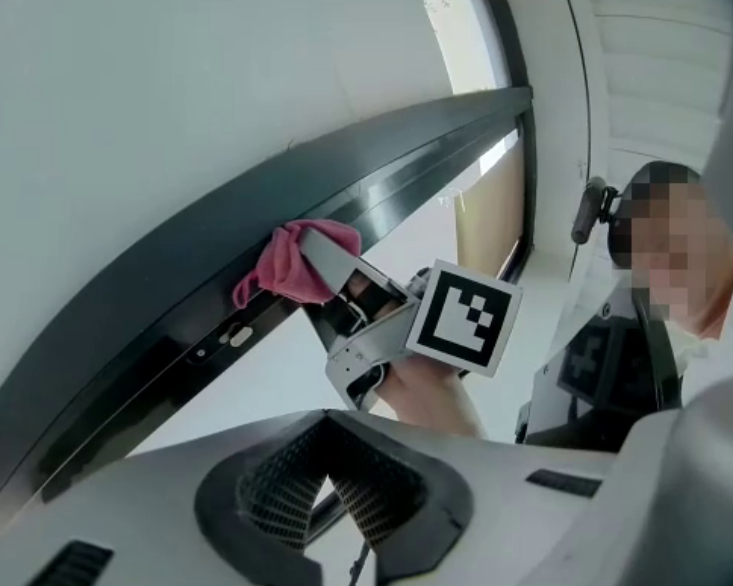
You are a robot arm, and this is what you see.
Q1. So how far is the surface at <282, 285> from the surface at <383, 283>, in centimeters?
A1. roughly 9.6 cm

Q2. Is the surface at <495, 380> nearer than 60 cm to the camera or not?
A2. No.

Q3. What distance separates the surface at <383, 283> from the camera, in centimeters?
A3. The surface at <383, 283> sits about 18.8 cm away.

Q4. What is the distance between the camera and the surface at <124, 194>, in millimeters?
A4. Roughly 138 mm.

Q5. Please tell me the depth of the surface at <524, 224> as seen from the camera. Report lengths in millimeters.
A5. I'd estimate 1152 mm.

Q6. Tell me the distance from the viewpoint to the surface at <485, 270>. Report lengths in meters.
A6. 0.851 m, roughly.

